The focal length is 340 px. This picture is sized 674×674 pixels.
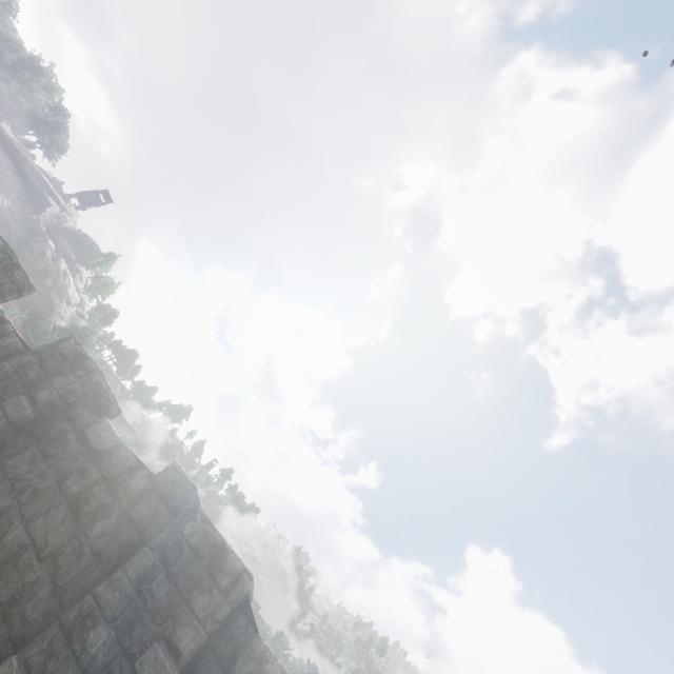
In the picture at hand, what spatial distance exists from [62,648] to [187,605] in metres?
1.21

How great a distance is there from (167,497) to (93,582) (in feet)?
3.87

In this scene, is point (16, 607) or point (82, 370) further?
point (82, 370)

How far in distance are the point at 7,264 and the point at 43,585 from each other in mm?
7581

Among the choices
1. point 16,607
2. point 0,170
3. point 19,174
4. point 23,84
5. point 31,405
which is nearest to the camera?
point 16,607

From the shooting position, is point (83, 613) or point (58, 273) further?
point (58, 273)

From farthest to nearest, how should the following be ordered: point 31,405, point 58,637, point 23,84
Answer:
point 23,84 > point 31,405 > point 58,637

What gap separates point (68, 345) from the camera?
6234 millimetres

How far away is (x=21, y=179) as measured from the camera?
183 feet

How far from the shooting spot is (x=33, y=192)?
5609cm

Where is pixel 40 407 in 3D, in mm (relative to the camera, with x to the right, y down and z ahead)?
(-4728, 1117, 5375)

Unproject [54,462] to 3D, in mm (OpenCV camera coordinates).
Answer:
(-4310, 1918, 5137)

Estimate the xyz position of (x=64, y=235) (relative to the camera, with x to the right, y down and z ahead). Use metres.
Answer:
(-54.53, -20.36, 67.50)

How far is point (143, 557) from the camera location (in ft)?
13.7

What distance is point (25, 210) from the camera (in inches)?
2148

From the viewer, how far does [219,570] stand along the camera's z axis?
4199mm

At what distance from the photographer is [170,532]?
4398mm

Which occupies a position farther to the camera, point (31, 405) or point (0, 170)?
point (0, 170)

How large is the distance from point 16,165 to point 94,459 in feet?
249

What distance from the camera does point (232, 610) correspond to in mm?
4094

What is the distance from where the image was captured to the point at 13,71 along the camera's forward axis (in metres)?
61.1

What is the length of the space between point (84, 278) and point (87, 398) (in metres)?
82.1

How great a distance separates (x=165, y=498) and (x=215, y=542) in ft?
3.77
